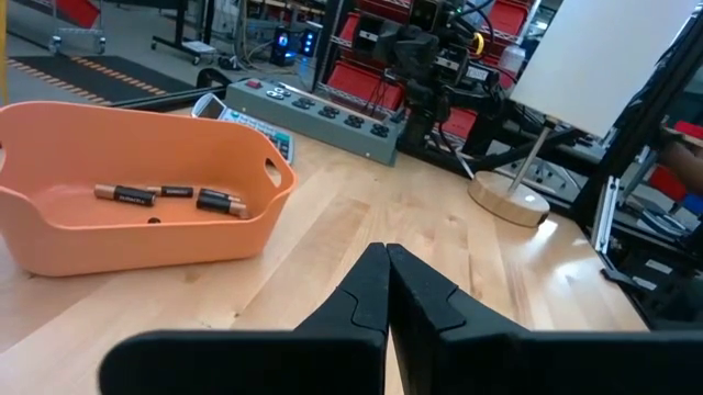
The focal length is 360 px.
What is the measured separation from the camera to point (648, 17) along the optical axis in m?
0.484

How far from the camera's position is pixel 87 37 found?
11.565 feet

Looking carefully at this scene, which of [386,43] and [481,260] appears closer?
[481,260]

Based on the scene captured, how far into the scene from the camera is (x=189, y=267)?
30.0cm

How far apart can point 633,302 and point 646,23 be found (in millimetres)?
387

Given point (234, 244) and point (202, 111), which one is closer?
point (234, 244)

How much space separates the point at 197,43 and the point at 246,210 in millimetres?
5139

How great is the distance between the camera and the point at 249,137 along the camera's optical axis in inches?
15.31

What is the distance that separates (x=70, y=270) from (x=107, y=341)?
62mm

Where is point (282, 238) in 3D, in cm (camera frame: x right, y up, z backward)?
(-7.5, -3.9, -37.4)

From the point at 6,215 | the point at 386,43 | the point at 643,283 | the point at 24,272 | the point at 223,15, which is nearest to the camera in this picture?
the point at 6,215

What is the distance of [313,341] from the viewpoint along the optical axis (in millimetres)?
35

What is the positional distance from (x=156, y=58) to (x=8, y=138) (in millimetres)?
4674

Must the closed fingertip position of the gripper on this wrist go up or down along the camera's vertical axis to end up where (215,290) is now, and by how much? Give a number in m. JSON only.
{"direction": "down", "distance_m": 0.053}

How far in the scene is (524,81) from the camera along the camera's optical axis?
22.21 inches

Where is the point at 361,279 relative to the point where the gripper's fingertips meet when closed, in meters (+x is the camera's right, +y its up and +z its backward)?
(-0.008, 0.002, 0.030)

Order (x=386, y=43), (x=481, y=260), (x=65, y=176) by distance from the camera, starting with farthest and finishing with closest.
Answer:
1. (x=386, y=43)
2. (x=481, y=260)
3. (x=65, y=176)

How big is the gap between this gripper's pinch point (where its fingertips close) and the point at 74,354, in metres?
0.220

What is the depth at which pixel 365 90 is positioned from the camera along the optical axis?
276.1cm

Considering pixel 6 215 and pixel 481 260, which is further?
pixel 481 260

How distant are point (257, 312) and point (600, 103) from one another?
55.2 cm

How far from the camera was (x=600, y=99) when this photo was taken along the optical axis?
518 mm

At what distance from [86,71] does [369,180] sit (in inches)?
144.89

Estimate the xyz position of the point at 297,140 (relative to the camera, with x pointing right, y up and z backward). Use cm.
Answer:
(-10.2, 10.8, -63.3)

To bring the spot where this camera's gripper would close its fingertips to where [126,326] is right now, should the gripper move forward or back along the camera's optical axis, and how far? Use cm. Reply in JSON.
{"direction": "forward", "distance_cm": 12.9}

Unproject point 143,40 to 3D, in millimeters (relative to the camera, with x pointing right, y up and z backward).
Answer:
(-2784, 2132, -4640)

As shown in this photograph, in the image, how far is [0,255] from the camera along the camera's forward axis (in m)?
0.255
